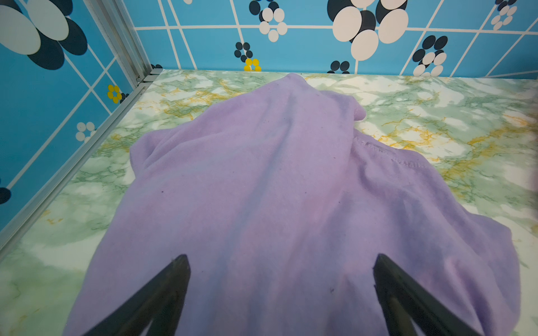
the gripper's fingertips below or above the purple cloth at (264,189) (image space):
below
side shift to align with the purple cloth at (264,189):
0.4 inches to the left
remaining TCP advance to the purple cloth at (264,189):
2.6 inches
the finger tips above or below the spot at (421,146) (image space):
below
